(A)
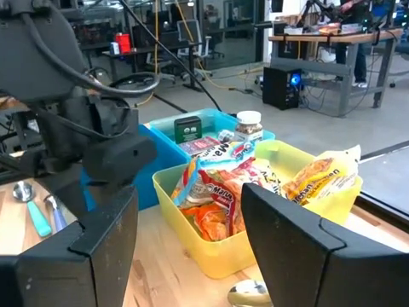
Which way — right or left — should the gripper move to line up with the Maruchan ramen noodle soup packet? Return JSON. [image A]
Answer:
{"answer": "right"}
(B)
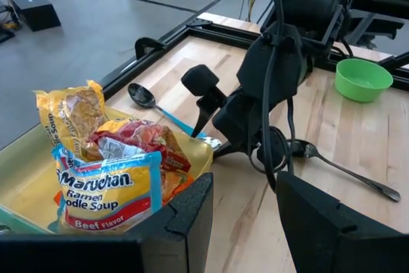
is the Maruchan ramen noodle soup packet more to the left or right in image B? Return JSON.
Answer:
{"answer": "left"}
